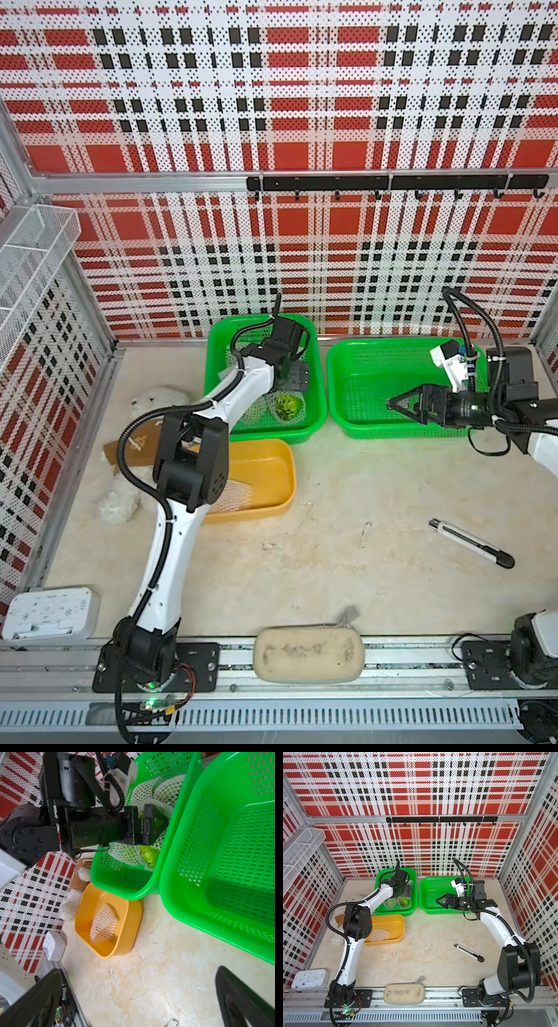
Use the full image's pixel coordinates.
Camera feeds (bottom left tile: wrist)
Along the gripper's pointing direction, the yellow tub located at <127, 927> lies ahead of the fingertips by twenty-three centimetres.
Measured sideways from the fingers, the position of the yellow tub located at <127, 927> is two centimetres to the left.
